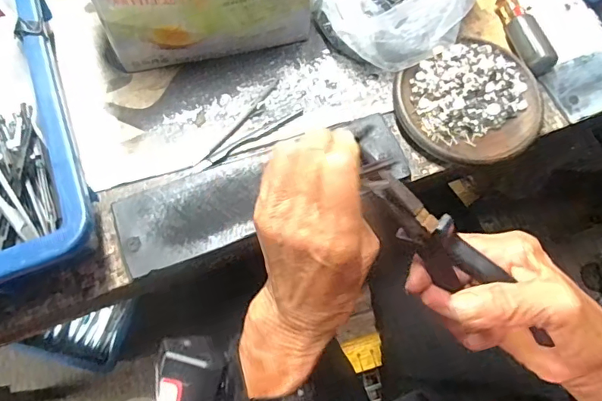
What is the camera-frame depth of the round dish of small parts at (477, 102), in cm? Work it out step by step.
Edge pixels: (392, 102), (543, 102)
Real size across the line of sight ~ 12.0 cm
Size in pixels = 543 - 392 = 151 px
Focal length ~ 470 px
Depth = focal length * real size / size in pixels = 470 * 12.0 / 151 = 37.4 cm
